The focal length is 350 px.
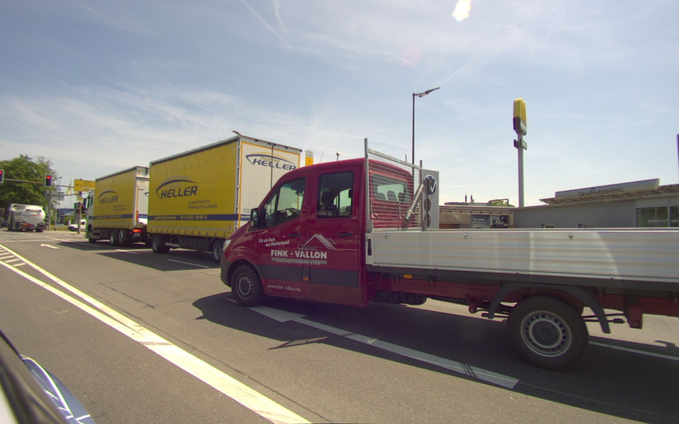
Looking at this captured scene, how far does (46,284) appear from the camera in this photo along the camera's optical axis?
7.95 meters

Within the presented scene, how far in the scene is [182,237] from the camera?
538 inches

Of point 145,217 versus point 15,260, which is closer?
point 15,260

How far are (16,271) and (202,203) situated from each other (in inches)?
210

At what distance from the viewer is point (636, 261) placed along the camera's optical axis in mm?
3014

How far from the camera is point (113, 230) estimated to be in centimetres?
1983

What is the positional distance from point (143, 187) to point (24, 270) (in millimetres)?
7782

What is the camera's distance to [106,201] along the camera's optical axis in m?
20.5

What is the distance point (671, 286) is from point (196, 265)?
36.0 feet

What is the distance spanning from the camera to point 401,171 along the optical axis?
14.0ft

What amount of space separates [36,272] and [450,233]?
36.6ft

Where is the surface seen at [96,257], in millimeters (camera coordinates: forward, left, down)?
(13962, 9417, 1781)

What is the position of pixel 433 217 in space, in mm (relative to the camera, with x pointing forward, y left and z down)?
(5181, -1450, 94)

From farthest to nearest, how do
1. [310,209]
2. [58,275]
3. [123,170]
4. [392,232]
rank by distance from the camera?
[123,170], [58,275], [310,209], [392,232]

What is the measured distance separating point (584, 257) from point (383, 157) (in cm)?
242

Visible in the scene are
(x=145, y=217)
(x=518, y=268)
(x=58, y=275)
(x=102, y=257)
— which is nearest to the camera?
(x=518, y=268)

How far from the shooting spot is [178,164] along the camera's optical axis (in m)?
13.9

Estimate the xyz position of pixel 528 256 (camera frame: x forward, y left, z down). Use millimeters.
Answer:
(3473, -1912, 437)

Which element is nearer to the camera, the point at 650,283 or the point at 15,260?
the point at 650,283

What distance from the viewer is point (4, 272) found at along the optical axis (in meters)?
9.89

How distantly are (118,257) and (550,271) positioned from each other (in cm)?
1477

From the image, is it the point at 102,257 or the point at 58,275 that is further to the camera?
the point at 102,257

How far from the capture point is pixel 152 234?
610 inches
